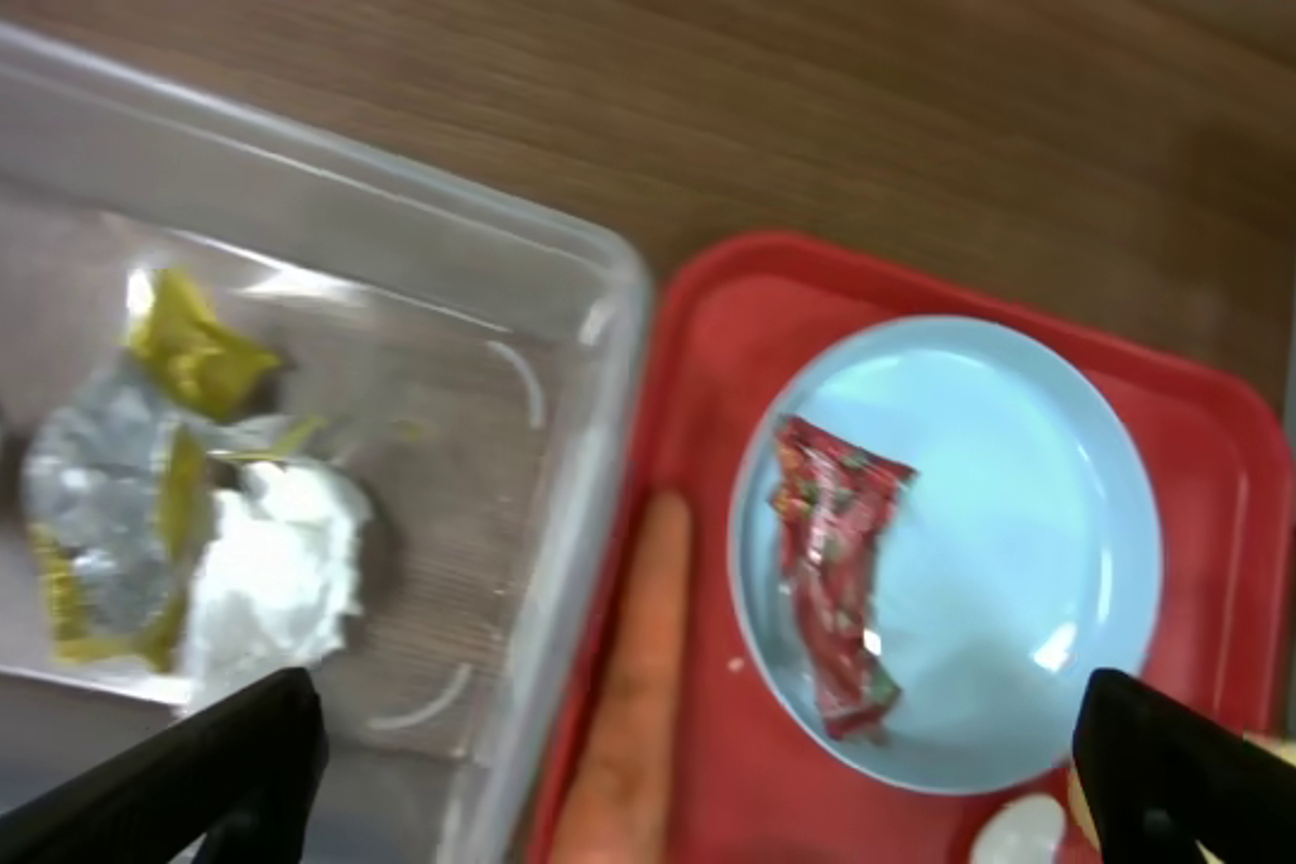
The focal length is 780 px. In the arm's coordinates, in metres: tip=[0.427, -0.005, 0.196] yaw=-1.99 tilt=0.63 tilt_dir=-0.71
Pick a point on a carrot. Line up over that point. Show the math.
Carrot: pixel (613, 824)
Going straight down, the gripper lands at: (595, 601)
Error right in the image ≈ 0.007 m
Error up in the image ≈ -0.069 m
Image right, in the arm's axes = (cos(yaw), sin(yaw)) = (cos(-1.99), sin(-1.99)) = (-0.407, -0.913)
Image up, in the arm's axes = (-sin(yaw), cos(yaw)) = (0.913, -0.407)
Move = error right × image right + error up × image up = 0.007 × (-0.407, -0.913) + (-0.069) × (0.913, -0.407) = (-0.066, 0.022) m
New position = tip + move = (0.427, -0.005) + (-0.066, 0.022) = (0.361, 0.017) m
Distance to move = √((-0.066)² + 0.022²) = 0.070 m
Already lined up (within 0.02 m)? 0.070 ≥ 0.02, so no
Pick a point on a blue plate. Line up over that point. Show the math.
Blue plate: pixel (1018, 562)
Going straight down, the gripper lands at: (595, 601)
Error right in the image ≈ 0.177 m
Error up in the image ≈ 0.014 m
Image right, in the arm's axes = (cos(yaw), sin(yaw)) = (cos(-1.99), sin(-1.99)) = (-0.407, -0.913)
Image up, in the arm's axes = (-sin(yaw), cos(yaw)) = (0.913, -0.407)
Move = error right × image right + error up × image up = 0.177 × (-0.407, -0.913) + 0.014 × (0.913, -0.407) = (-0.059, -0.167) m
New position = tip + move = (0.427, -0.005) + (-0.059, -0.167) = (0.368, -0.172) m
Distance to move = √((-0.059)² + (-0.167)²) = 0.177 m
Already lined up (within 0.02 m)? 0.177 ≥ 0.02, so no
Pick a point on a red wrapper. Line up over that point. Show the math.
Red wrapper: pixel (841, 483)
Going straight down, the gripper lands at: (595, 601)
Error right in the image ≈ 0.088 m
Error up in the image ≈ 0.044 m
Image right, in the arm's axes = (cos(yaw), sin(yaw)) = (cos(-1.99), sin(-1.99)) = (-0.407, -0.913)
Image up, in the arm's axes = (-sin(yaw), cos(yaw)) = (0.913, -0.407)
Move = error right × image right + error up × image up = 0.088 × (-0.407, -0.913) + 0.044 × (0.913, -0.407) = (0.004, -0.098) m
New position = tip + move = (0.427, -0.005) + (0.004, -0.098) = (0.431, -0.103) m
Distance to move = √(0.004² + (-0.098)²) = 0.098 m
Already lined up (within 0.02 m)? 0.098 ≥ 0.02, so no
